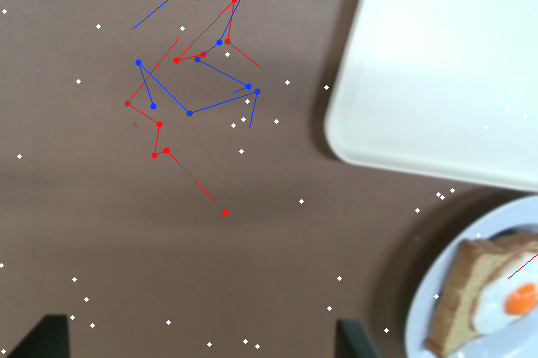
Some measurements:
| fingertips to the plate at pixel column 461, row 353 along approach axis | 27.0 centimetres |
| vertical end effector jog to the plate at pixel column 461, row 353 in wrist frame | Down 14.1 centimetres |
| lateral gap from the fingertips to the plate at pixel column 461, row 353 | Right 23.8 centimetres |
